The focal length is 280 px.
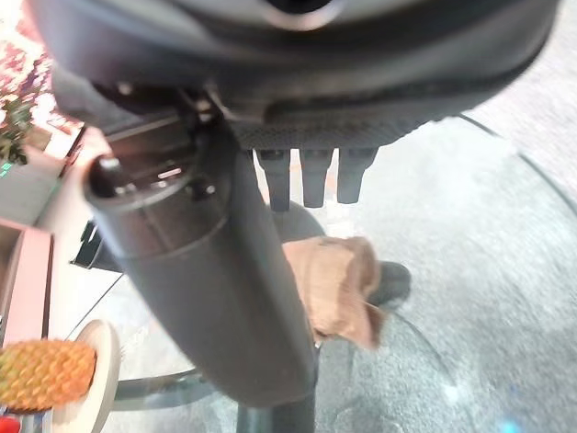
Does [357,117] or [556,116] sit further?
[556,116]

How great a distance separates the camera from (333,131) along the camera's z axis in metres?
0.068

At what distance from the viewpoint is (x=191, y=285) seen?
6.7 centimetres

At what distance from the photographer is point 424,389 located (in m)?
0.466

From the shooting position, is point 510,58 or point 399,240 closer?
point 510,58

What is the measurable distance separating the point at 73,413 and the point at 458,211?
0.750 meters

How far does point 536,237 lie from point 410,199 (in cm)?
22.3

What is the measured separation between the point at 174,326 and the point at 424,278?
551mm

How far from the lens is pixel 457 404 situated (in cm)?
43.3

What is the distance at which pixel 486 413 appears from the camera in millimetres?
407

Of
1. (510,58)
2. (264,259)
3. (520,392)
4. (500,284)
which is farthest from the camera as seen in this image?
(500,284)

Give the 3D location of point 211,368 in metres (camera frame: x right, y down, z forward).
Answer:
(-0.024, 0.047, 0.086)

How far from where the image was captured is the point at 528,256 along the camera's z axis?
0.448 metres

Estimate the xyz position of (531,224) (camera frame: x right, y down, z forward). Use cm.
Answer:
(40.1, 1.4, 45.9)

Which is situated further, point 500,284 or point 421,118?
point 500,284

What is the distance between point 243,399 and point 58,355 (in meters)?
0.482

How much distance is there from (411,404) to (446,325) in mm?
147

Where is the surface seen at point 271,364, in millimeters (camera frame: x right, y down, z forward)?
(-6, 50, 92)

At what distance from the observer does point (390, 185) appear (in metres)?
0.657

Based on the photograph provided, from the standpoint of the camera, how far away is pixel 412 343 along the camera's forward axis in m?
0.504

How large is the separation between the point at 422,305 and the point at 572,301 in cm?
20.8

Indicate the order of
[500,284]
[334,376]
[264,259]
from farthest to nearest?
[334,376]
[500,284]
[264,259]

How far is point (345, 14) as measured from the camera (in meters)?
0.045
